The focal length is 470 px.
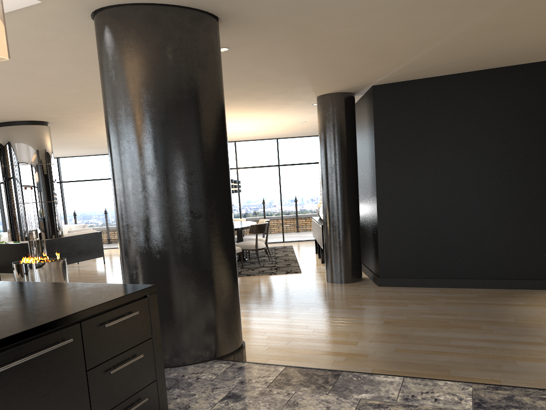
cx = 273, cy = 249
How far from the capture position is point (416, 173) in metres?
6.23

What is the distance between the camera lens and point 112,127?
3274 millimetres

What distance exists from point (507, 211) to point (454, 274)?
1.03 metres

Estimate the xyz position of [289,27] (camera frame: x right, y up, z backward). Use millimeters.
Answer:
(135, 1786, -3781)

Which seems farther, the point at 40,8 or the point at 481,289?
the point at 481,289

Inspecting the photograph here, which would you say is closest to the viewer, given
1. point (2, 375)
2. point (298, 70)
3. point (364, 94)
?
point (2, 375)

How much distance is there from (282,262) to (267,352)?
196 inches

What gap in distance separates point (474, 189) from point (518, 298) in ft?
4.78

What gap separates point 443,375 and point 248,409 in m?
1.64

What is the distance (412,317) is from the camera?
505 centimetres

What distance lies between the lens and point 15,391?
4.89ft

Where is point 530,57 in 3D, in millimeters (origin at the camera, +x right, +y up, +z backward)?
(2901, 2171, -5307)

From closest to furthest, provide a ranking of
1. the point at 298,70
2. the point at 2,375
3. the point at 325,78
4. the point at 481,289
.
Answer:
1. the point at 2,375
2. the point at 298,70
3. the point at 325,78
4. the point at 481,289

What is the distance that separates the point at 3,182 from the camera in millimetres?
7411

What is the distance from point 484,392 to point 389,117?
439cm

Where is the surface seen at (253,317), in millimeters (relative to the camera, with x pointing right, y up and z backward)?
(-225, -783, -5443)

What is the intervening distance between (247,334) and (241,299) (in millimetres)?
1616

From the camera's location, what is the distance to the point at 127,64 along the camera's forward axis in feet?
10.4

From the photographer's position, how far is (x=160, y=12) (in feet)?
10.4

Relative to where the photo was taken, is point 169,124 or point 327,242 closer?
point 169,124

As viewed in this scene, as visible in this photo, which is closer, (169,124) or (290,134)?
(169,124)

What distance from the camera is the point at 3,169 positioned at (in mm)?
7360

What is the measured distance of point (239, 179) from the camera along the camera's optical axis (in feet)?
40.7
